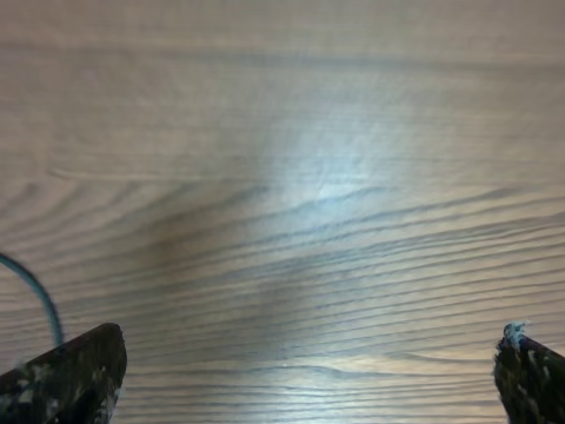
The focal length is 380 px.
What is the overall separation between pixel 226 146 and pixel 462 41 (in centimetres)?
18.8

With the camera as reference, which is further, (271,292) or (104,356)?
(271,292)

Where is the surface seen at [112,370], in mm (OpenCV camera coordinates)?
(-40, 37, 93)

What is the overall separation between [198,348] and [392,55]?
243 millimetres

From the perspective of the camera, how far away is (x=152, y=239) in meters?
0.259

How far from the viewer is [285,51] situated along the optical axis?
264 millimetres

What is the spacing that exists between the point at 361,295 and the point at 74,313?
18.9 cm

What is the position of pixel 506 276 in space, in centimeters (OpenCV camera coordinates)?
(16.7, 4.8, 27.1)

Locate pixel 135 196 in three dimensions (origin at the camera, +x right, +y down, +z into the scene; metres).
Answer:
(-0.095, -0.010, 0.259)

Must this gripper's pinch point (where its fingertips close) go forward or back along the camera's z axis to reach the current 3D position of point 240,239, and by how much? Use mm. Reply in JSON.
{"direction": "forward", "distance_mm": 167}

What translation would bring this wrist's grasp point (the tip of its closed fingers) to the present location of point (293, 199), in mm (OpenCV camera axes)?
(1, -42, 169)

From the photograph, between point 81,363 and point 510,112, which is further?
point 510,112

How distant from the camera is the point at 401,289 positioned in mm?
267

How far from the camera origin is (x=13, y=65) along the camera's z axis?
256 mm

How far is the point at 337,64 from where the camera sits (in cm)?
26.6

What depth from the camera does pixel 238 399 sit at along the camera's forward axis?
0.261 meters

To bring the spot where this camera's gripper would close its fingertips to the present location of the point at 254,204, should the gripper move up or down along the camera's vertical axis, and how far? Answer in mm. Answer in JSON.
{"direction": "up", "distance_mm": 39}

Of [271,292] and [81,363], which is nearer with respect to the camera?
[81,363]

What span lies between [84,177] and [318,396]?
214 millimetres

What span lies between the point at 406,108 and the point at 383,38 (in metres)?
0.053

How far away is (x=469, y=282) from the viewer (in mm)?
269

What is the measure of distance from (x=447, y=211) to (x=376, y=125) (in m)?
0.081

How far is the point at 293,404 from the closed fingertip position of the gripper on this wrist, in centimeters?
19.5

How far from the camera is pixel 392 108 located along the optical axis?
0.879 ft

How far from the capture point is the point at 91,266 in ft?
0.844
